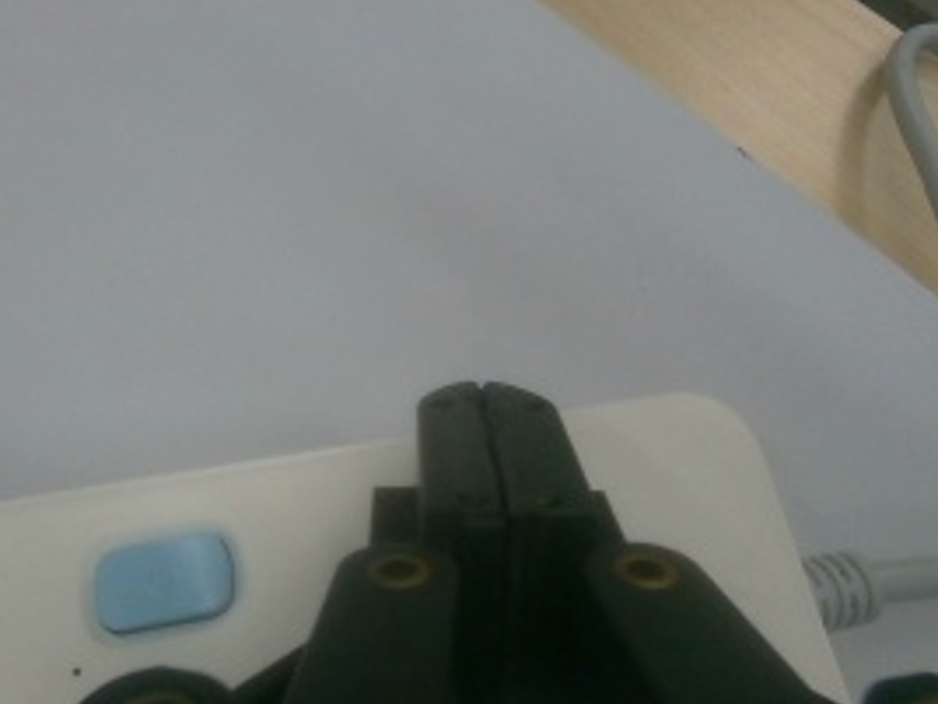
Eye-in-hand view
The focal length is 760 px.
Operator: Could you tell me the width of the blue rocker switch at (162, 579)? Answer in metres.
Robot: 0.011 metres
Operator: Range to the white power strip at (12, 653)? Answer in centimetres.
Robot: 9.9 centimetres
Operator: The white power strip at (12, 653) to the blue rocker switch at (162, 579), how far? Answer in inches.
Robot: 0.8 inches
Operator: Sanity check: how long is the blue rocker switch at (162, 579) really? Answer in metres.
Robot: 0.018 metres
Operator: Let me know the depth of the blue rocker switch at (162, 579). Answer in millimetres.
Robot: 102 millimetres
